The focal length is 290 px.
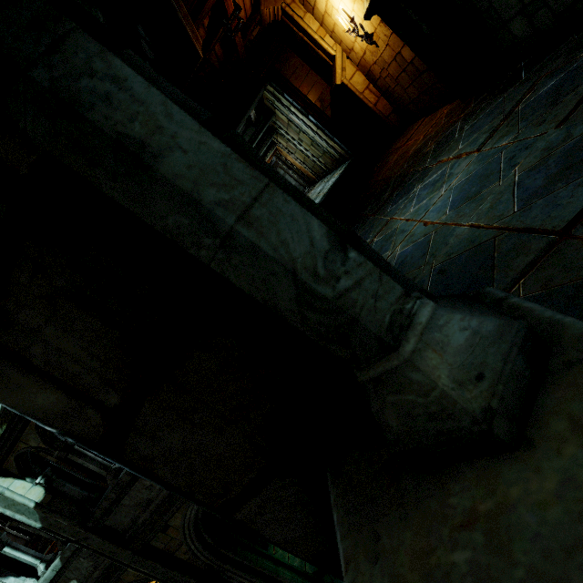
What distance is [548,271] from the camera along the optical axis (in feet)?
5.50

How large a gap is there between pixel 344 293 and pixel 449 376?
0.24 m

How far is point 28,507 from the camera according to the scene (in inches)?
217

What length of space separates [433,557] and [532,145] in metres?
3.30

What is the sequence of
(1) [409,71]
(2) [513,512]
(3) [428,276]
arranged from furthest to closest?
1. (1) [409,71]
2. (3) [428,276]
3. (2) [513,512]

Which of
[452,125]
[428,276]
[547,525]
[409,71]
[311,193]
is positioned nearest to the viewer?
[547,525]

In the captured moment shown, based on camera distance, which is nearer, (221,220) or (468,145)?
(221,220)

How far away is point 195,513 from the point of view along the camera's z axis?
6.07 m

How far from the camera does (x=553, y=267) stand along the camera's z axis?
1670 millimetres

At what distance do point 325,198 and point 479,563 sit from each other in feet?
31.7

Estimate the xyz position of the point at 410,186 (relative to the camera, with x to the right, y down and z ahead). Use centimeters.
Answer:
(195, -172, 477)

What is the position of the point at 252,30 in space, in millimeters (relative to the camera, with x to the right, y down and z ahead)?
(-959, -6463, 7219)

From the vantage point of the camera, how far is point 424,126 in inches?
253

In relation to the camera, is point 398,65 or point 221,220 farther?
point 398,65

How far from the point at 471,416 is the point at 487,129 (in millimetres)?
4164

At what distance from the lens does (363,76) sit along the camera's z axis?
7.24 metres

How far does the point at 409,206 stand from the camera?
13.7ft

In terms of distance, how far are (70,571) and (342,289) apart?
9743 millimetres

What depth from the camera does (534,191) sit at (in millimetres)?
2133

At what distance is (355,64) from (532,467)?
8.90m

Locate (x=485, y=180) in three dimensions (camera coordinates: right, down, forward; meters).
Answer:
(1.91, -1.09, 2.87)

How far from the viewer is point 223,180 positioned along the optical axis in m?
0.47

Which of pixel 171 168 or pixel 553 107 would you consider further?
pixel 553 107
